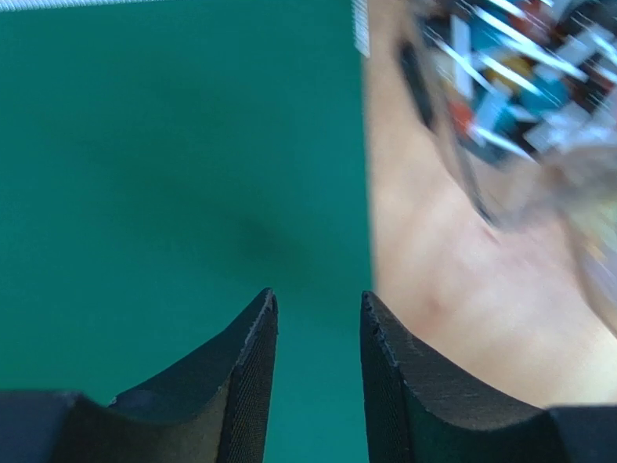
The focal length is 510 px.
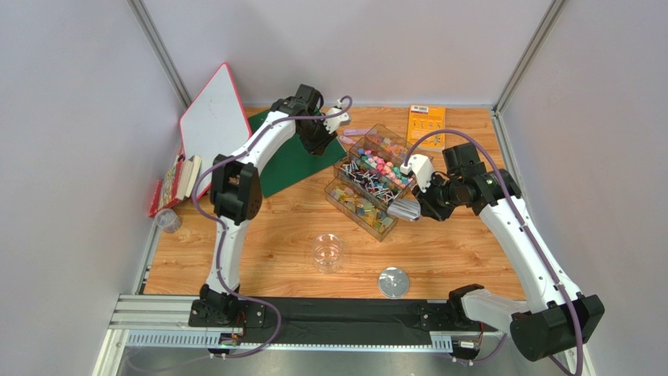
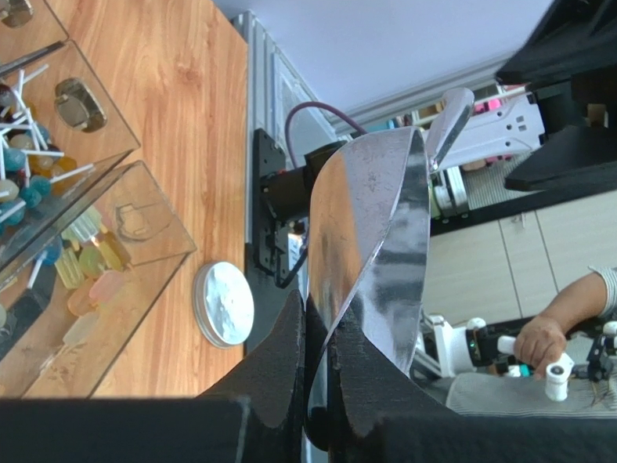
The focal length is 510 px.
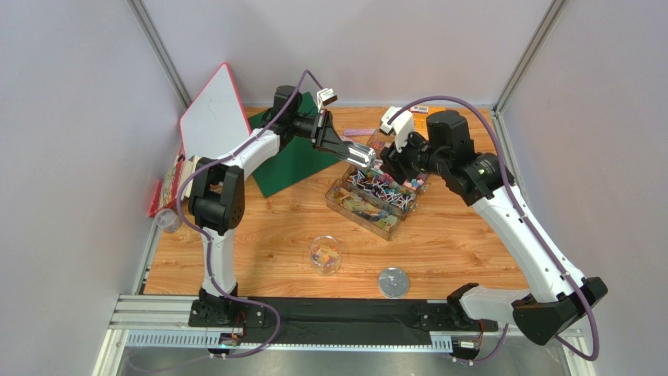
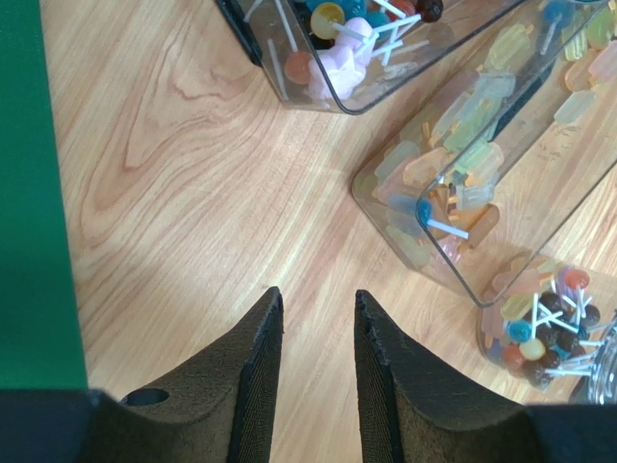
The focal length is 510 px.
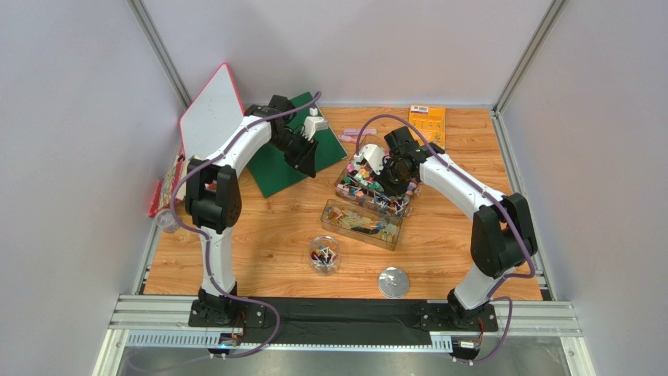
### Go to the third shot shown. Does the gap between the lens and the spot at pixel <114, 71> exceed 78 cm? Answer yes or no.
no

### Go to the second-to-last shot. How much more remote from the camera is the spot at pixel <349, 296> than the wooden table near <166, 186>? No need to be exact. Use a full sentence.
Taking the wooden table near <166, 186> as the reference, the spot at pixel <349, 296> is farther away by 6 cm.

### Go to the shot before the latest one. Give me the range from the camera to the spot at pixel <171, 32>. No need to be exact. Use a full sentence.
The distance between the lens and the spot at pixel <171, 32> is 22 cm.

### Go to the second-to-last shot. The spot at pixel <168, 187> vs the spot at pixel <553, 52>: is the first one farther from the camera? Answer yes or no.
no

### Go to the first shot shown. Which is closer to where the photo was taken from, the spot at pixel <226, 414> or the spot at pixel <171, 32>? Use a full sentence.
Depth-wise, of the spot at pixel <226, 414> and the spot at pixel <171, 32>, the nearer is the spot at pixel <226, 414>.

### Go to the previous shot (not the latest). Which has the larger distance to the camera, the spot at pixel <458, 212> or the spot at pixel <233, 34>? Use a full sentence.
Out of the spot at pixel <458, 212> and the spot at pixel <233, 34>, the one further from the camera is the spot at pixel <458, 212>.

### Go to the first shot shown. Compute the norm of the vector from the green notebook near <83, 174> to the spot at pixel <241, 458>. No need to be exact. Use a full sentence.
The straight-line distance between the green notebook near <83, 174> and the spot at pixel <241, 458> is 17 cm.

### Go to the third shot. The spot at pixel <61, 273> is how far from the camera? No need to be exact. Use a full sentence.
The spot at pixel <61, 273> is at a depth of 35 cm.

